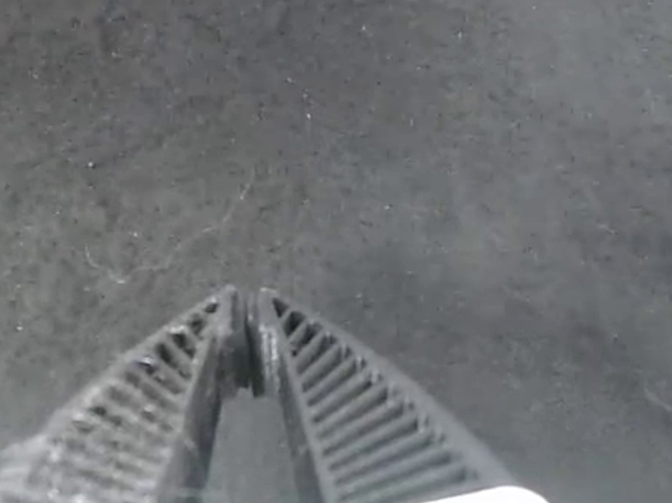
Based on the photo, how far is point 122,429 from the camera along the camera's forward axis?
0.304 ft

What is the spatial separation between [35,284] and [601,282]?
0.138 metres

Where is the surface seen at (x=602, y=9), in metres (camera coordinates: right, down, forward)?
(0.077, -0.070, 0.202)

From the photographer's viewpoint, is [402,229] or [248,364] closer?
[248,364]

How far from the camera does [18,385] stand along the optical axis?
15.2 centimetres

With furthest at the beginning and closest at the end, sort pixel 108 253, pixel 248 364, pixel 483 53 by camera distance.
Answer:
1. pixel 483 53
2. pixel 108 253
3. pixel 248 364

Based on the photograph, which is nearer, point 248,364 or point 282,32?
point 248,364

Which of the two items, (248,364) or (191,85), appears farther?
(191,85)

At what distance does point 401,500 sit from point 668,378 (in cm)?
11.4

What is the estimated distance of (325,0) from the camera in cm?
19.1

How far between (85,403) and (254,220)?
0.081 metres

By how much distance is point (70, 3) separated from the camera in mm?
180

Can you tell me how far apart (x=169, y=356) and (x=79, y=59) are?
4.09 inches

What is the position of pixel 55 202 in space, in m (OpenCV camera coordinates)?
(-0.069, -0.012, 0.164)

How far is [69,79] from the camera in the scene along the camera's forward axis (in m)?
0.174

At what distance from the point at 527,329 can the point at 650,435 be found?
1.42 inches

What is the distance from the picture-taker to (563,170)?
0.186m

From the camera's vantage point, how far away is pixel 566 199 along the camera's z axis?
0.602 ft

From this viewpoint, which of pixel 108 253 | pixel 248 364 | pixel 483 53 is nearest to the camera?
pixel 248 364

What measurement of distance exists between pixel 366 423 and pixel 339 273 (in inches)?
2.94

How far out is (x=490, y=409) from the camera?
165 mm

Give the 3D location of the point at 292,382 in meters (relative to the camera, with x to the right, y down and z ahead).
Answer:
(-0.007, 0.020, 0.107)

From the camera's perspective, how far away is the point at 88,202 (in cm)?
16.6
